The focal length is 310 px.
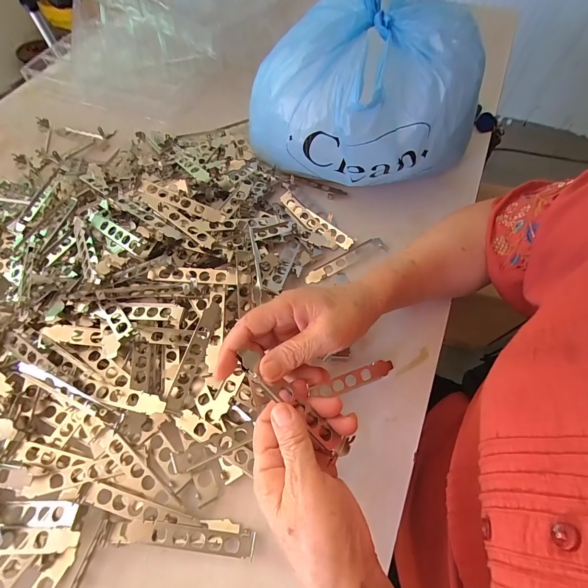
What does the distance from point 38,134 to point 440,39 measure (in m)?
0.658

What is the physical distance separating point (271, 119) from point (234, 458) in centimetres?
40.0

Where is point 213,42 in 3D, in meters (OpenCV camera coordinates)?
(-0.141, -0.439, 0.545)

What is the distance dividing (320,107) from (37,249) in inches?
15.34

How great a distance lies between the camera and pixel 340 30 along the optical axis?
0.363 meters

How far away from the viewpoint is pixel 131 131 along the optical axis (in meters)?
0.560

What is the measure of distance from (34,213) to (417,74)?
0.533m

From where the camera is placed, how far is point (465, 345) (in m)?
1.080

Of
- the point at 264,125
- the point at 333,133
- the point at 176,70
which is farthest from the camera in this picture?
the point at 176,70

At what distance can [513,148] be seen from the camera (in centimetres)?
173.1

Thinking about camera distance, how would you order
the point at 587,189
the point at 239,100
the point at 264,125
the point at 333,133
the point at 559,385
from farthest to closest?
1. the point at 239,100
2. the point at 264,125
3. the point at 333,133
4. the point at 587,189
5. the point at 559,385

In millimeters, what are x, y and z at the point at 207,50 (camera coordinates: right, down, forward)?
(-156, -438, 560)

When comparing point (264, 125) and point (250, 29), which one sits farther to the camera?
point (250, 29)

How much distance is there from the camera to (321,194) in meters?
0.484

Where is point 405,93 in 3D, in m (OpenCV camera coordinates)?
(0.126, -0.225, 0.350)

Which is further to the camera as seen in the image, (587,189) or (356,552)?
(587,189)

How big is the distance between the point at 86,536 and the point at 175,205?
1.189 ft

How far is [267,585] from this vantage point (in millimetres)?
274

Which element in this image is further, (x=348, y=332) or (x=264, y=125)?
(x=264, y=125)

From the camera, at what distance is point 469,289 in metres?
0.373

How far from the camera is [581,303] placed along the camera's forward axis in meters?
0.213

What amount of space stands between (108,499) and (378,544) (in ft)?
0.815

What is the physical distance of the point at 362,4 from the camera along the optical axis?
0.358 metres
